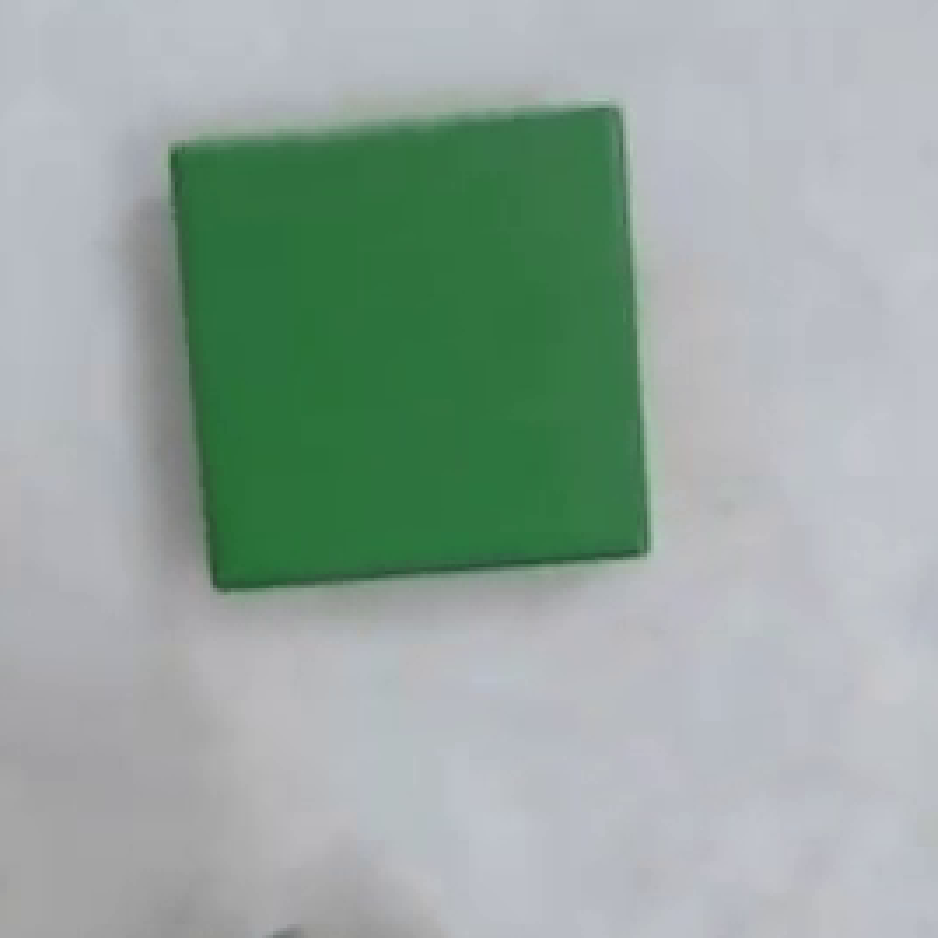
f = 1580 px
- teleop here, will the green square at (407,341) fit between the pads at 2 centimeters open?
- no
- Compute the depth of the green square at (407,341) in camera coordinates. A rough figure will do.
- 12 centimeters
